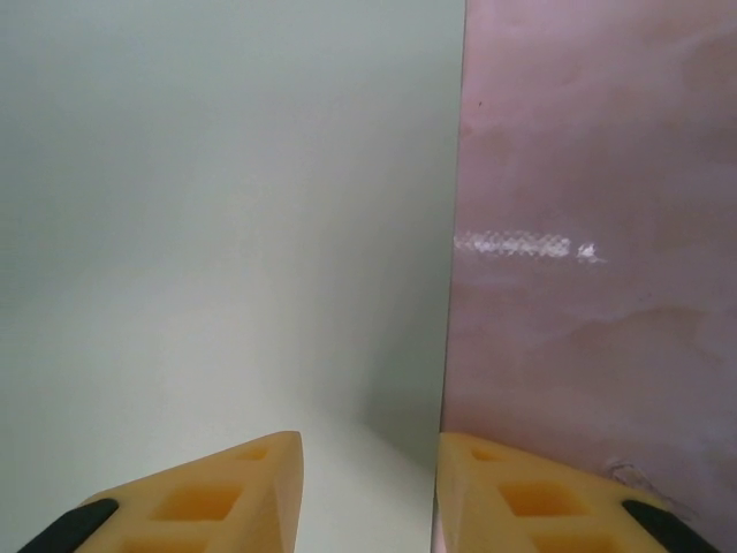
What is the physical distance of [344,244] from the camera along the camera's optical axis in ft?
0.33

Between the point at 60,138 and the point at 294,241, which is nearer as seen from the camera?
the point at 294,241

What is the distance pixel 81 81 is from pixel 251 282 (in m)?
0.10

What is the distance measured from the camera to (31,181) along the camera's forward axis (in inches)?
6.83

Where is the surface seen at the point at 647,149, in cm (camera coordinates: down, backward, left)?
(-2.1, -7.0, -4.3)

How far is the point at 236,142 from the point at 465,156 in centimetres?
6.1

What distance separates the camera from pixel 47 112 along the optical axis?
0.16 m

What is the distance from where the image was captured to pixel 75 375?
0.17 metres

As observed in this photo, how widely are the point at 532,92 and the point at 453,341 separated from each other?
48mm

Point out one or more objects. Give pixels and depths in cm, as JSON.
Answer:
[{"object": "bench", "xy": [576, 230], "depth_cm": 7.6}]

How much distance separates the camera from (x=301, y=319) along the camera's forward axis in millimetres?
109

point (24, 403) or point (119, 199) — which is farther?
point (24, 403)

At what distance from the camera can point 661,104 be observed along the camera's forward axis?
68 mm

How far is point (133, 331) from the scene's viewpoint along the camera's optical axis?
14.8 centimetres

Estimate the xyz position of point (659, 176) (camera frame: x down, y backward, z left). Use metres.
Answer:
(-0.016, -0.069, -0.045)

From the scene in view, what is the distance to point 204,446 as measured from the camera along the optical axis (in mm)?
134

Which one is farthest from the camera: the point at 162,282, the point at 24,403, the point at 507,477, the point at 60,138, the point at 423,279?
the point at 24,403

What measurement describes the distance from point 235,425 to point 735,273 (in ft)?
0.38
